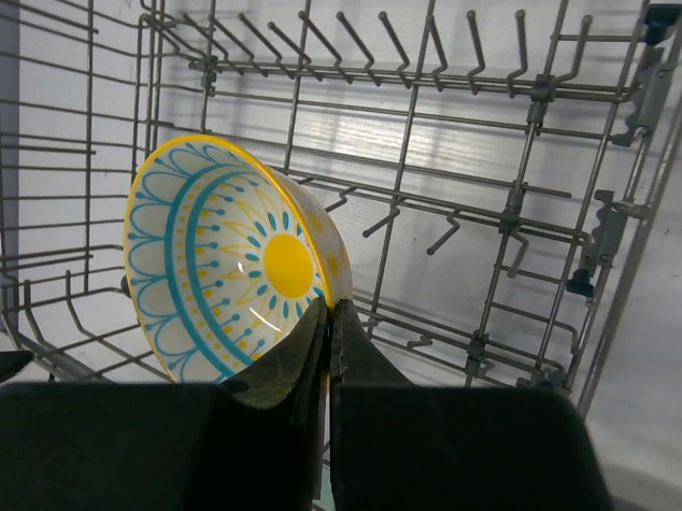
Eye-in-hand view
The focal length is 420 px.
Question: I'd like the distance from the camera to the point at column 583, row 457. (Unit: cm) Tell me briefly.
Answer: Its depth is about 3.1 centimeters.

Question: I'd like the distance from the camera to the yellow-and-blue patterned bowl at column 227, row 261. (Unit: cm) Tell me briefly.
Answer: Its depth is about 21.7 centimeters.

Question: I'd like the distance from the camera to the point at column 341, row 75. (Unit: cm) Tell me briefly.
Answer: Its depth is about 35.0 centimeters.

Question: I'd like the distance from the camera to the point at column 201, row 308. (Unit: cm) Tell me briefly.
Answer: Its depth is about 21.5 centimeters.

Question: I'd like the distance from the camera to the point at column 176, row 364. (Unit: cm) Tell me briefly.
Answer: Its depth is about 19.8 centimeters.

